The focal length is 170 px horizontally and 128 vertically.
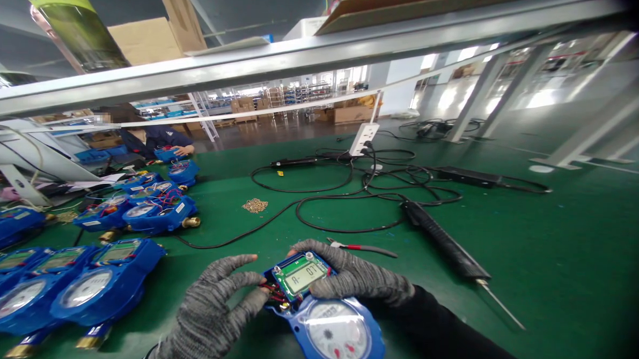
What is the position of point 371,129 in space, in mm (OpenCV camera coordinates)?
(177, -241, 681)

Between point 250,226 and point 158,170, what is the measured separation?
1.022 m

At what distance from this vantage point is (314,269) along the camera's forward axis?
23.6 centimetres

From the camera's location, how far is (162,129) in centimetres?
97.6

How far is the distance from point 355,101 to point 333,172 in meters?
5.487

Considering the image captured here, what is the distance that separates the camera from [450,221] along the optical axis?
487mm

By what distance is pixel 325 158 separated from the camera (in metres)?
0.822

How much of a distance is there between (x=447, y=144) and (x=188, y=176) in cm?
125.9

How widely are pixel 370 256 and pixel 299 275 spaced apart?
19.5 cm

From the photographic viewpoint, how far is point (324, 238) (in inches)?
15.85

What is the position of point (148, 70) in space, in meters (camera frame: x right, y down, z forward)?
(-0.313, -0.275, 0.236)

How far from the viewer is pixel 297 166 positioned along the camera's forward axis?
76.6 cm

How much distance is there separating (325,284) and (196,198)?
582mm

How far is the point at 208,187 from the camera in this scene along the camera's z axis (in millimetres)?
639

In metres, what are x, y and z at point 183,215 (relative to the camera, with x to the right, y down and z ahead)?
(-0.366, 0.133, 0.373)

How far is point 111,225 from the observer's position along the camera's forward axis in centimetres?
32.7

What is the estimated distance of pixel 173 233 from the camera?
37.8cm

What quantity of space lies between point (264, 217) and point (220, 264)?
0.264 metres
